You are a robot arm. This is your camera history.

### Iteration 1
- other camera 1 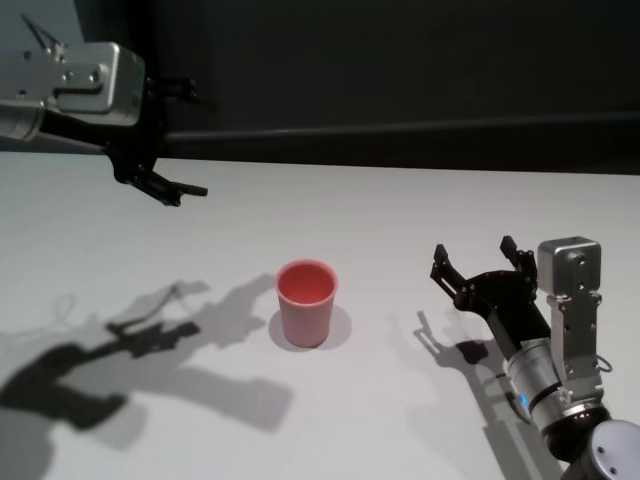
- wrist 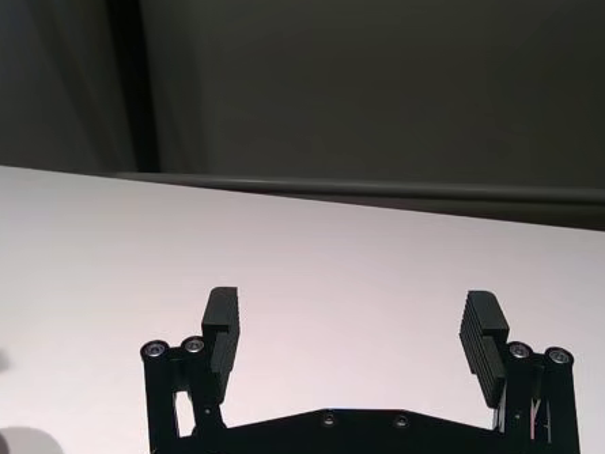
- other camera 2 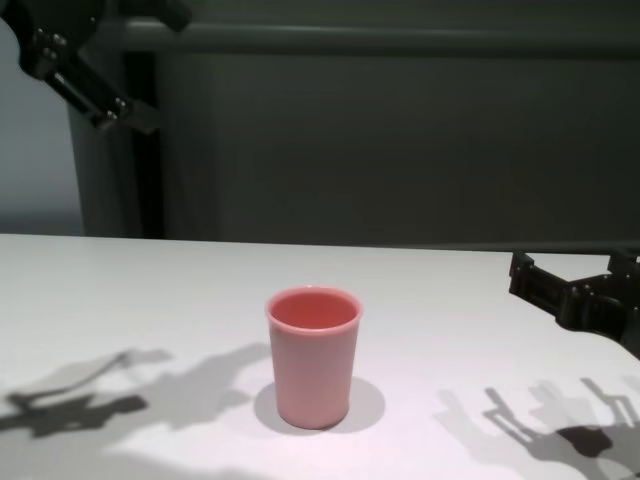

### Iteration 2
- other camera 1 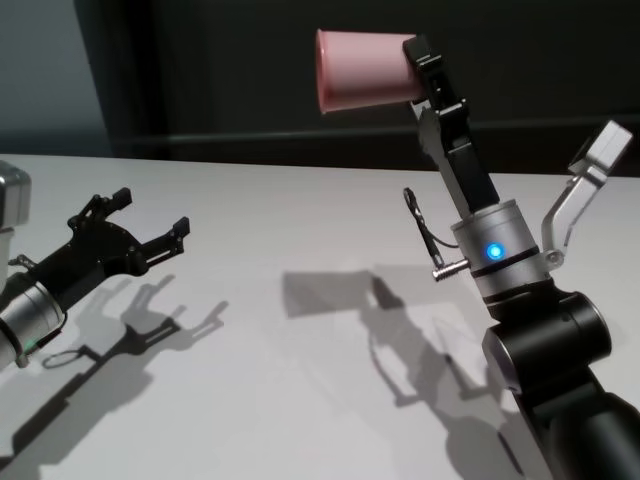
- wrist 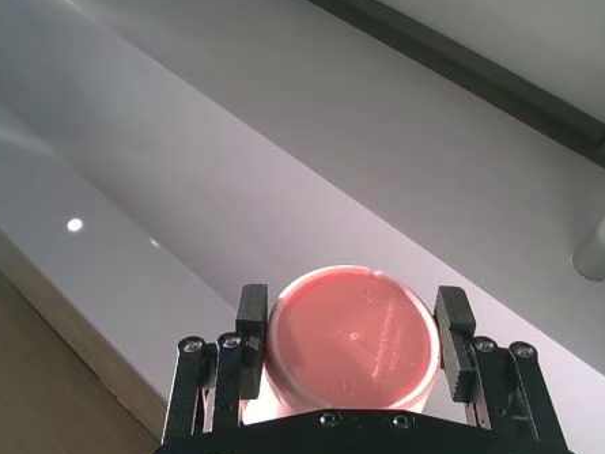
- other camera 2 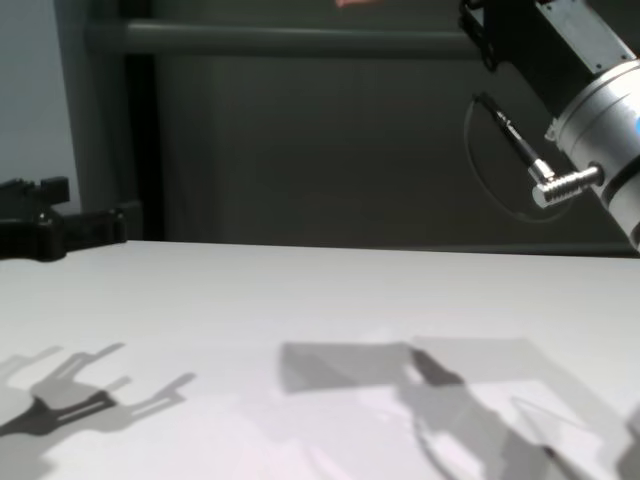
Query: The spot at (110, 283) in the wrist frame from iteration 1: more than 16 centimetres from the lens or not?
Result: yes
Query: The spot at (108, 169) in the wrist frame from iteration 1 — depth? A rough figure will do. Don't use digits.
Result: ninety-five centimetres
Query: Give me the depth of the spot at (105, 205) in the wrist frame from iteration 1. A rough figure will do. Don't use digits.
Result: forty-eight centimetres
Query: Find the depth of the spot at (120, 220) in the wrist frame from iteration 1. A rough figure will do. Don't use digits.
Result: forty-five centimetres
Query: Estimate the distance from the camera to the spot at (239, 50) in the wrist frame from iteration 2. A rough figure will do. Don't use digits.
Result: eighty-eight centimetres
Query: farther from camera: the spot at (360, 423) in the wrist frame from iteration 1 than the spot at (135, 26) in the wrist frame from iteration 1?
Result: no
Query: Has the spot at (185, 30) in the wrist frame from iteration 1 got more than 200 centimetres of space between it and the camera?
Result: no
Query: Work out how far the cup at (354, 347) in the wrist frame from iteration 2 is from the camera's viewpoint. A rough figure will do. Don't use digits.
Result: sixteen centimetres
